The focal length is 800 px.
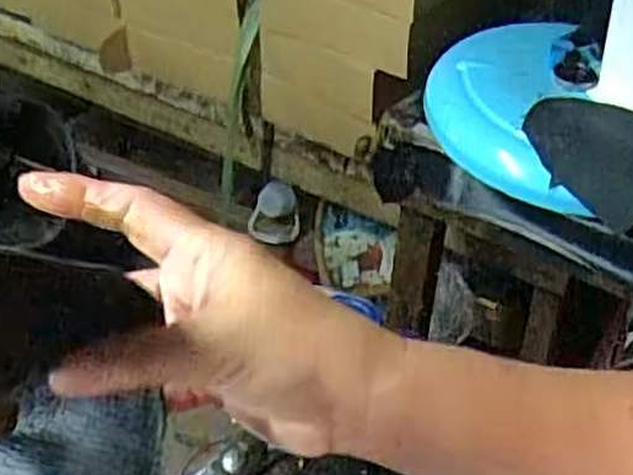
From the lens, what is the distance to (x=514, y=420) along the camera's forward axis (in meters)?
0.310

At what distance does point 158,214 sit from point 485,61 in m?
0.495

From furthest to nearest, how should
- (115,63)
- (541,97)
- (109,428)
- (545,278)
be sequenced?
(115,63), (545,278), (541,97), (109,428)

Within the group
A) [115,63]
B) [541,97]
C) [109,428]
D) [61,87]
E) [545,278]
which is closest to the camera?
[109,428]

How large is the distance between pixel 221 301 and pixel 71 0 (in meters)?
1.032

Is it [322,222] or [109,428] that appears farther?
[322,222]

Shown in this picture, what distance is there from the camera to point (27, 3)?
4.336ft

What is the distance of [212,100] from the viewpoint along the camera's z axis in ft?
3.771

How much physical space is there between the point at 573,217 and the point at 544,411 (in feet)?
1.263

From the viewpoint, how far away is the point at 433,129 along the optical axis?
74.9cm

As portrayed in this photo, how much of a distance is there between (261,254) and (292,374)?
5.0 cm

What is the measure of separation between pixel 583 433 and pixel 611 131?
1.442ft

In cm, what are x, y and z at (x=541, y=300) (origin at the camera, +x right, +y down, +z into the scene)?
(28.1, 7.9, 98.1)

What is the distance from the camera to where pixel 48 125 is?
1539 millimetres

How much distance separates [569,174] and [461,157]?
9.8cm

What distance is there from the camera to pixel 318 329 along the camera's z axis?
30.4cm

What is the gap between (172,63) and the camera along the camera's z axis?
119.5 centimetres

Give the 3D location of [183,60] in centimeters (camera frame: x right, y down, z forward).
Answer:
(-18.3, -24.9, 116.3)

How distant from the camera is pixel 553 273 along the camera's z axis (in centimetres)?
95.3

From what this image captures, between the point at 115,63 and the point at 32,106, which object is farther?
the point at 32,106

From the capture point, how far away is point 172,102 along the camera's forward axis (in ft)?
4.071

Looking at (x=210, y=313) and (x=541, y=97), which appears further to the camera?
(x=541, y=97)

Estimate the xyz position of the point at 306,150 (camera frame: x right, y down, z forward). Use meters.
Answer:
(-0.012, -0.117, 1.091)
